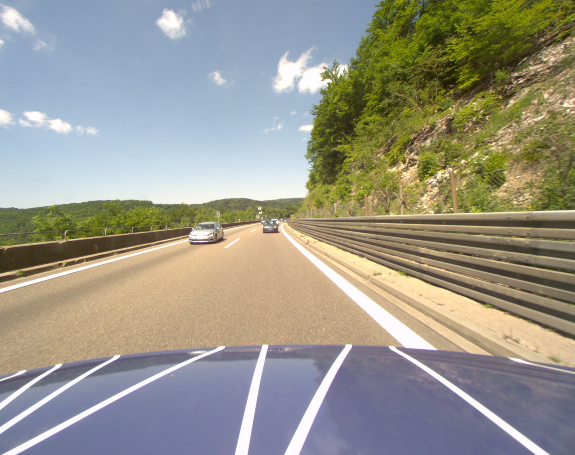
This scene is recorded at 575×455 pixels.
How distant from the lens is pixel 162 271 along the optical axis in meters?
8.05

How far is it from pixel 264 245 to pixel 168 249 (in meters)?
5.72

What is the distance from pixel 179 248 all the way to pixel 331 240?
894 centimetres

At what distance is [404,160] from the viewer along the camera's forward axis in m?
15.3

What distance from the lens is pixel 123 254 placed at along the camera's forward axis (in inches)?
457

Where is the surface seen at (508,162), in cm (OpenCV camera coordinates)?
(613, -183, 749)

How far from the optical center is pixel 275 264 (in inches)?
353

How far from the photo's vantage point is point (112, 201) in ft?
81.9

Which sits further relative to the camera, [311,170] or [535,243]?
[311,170]

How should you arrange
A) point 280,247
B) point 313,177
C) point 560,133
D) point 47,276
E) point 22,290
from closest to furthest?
1. point 22,290
2. point 560,133
3. point 47,276
4. point 280,247
5. point 313,177

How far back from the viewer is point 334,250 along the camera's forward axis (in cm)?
1142

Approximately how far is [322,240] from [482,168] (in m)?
7.86

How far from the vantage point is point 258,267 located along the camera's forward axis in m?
8.40

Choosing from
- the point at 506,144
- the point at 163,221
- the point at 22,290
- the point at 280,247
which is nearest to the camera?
the point at 22,290

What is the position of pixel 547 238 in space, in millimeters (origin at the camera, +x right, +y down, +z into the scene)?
(2904, 124, 3081)

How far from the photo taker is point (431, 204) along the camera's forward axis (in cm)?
929

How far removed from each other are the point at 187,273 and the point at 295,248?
695cm

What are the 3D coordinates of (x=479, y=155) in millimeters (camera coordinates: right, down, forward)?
(5690, -2175, 7954)

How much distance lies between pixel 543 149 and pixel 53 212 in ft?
74.1

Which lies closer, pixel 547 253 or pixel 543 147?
pixel 547 253

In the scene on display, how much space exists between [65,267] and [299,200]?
135 feet

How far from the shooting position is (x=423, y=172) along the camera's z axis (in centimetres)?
1100
